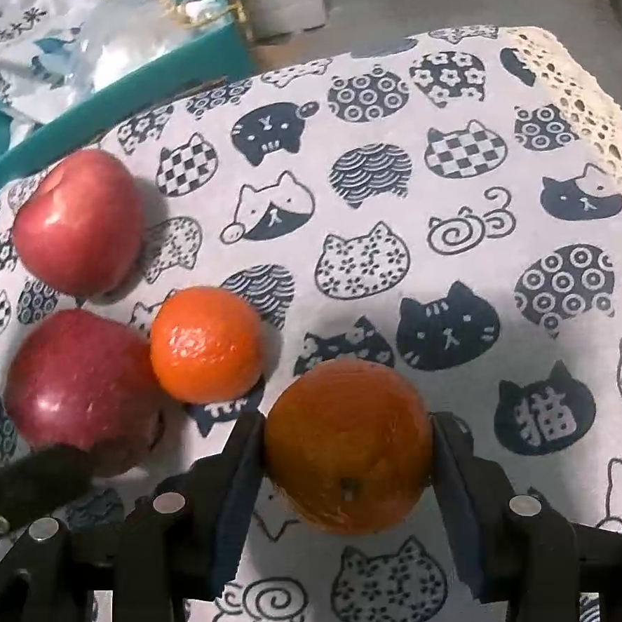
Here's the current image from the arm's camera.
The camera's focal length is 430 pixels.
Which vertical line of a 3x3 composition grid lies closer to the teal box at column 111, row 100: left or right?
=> left
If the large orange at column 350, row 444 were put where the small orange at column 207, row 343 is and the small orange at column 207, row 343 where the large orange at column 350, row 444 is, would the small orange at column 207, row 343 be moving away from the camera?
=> no
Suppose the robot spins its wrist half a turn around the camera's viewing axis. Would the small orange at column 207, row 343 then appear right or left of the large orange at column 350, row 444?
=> right
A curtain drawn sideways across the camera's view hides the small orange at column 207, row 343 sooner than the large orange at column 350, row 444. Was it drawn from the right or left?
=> left
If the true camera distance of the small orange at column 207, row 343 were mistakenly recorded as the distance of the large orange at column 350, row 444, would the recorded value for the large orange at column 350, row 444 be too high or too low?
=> too high
